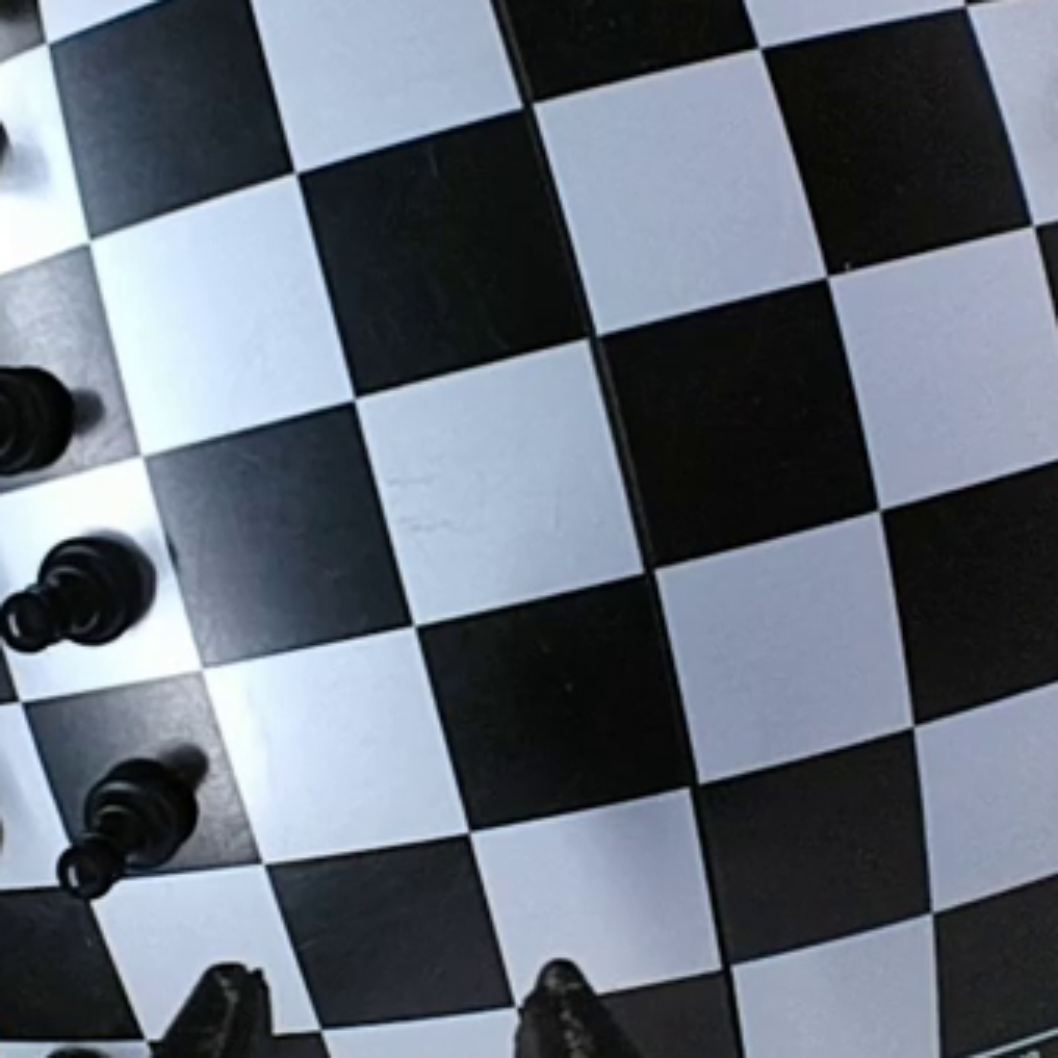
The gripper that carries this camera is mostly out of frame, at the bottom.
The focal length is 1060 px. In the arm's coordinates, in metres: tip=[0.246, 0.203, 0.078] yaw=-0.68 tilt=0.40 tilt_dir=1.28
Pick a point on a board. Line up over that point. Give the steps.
Board: pixel (569, 254)
Going straight down, the gripper lands at: (449, 812)
Gap right in the image ≈ 0.017 m
Gap up in the image ≈ 0.077 m
Image right, in the arm's axes = (cos(yaw), sin(yaw)) = (cos(-0.68), sin(-0.68)) = (0.778, -0.629)
Image up, in the arm's axes = (-sin(yaw), cos(yaw)) = (0.629, 0.778)
Move = gap right × image right + gap up × image up = 0.017 × (0.778, -0.629) + 0.077 × (0.629, 0.778) = (0.062, 0.049) m
New position = tip + move = (0.246, 0.203) + (0.062, 0.049) = (0.308, 0.252) m
Length of the move = √(0.062² + 0.049²) = 0.079 m
Lined up before the move (within 0.02 m)? 0.079 ≥ 0.02, so no
